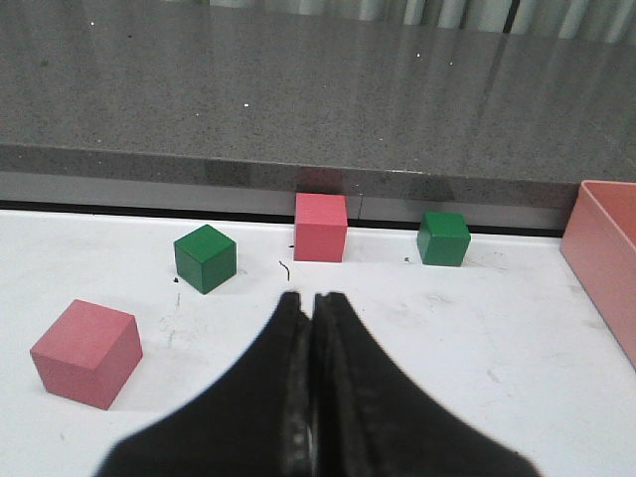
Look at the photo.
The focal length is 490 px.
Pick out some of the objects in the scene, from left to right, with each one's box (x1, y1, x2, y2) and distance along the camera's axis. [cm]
red block: [30, 300, 142, 409], 40.0 cm
green block: [174, 225, 237, 294], 51.4 cm
red block: [294, 194, 348, 262], 55.6 cm
green block: [417, 212, 471, 266], 58.1 cm
red box: [561, 181, 636, 367], 56.2 cm

